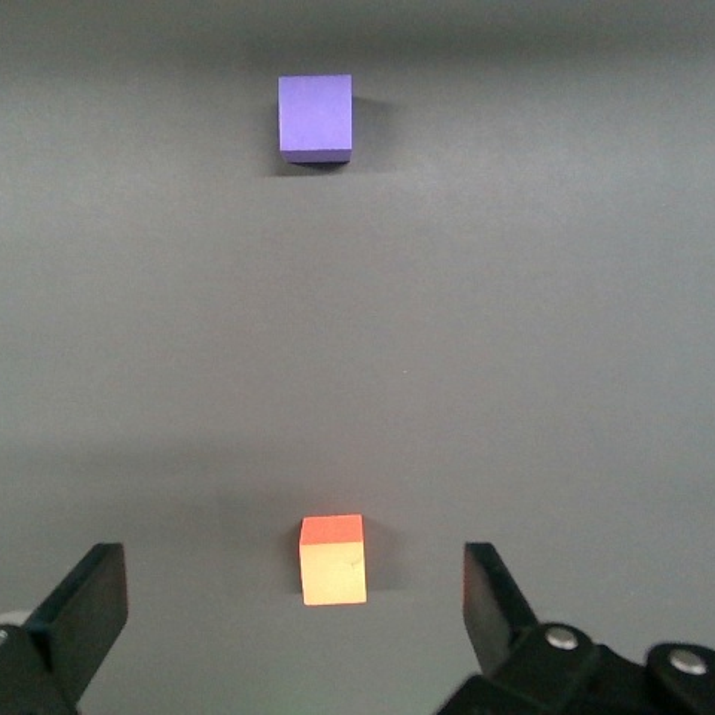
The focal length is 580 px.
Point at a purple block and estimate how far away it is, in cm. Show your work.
Pixel: (312, 103)
Opposite edges: (279, 120), (350, 118)
Apparent size = sqrt((350 - 279)^2 + (120 - 118)^2) = 71 px
Real size: about 6.0 cm
Distance from the camera = focal length * real size / apparent size = 580 * 6.0 / 71 = 49.0 cm
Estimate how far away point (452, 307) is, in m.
0.56
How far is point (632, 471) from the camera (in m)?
0.57
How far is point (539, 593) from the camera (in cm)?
59.6
